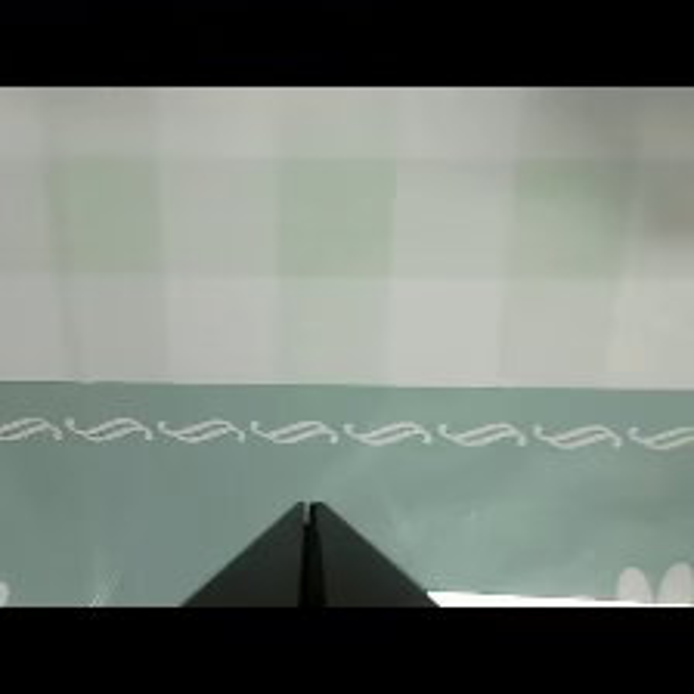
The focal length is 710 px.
Could you estimate how far point (302, 258) is from the camera? Answer in a sentence.

The z-distance from the camera to point (302, 258) is 264 mm.

If I'm looking through this camera, how far away is point (181, 252)? Answer in a sentence.

As far as I can tell, point (181, 252) is 265 mm from the camera.

Tell me the distance between the camera and point (26, 494). Answer in a sentence.

From the lens, point (26, 494) is about 297 mm away.

